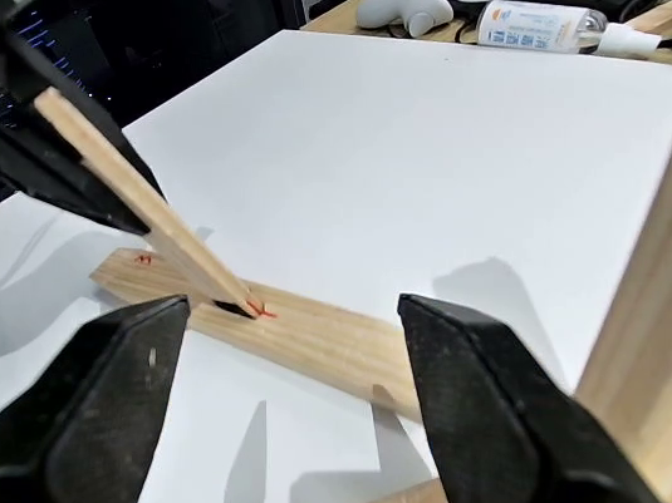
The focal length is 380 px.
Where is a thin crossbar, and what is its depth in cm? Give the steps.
Location: (142, 202)
Edges: (38, 95), (247, 315)
Size in pixels = sqrt((247 - 38)^2 + (315 - 95)^2) = 303 px
Actual size: about 12.7 cm
Distance = focal length * actual size / size in pixels = 380 * 12.7 / 303 = 15.9 cm
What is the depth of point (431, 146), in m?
0.292
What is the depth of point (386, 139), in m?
0.313
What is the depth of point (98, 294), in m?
0.282
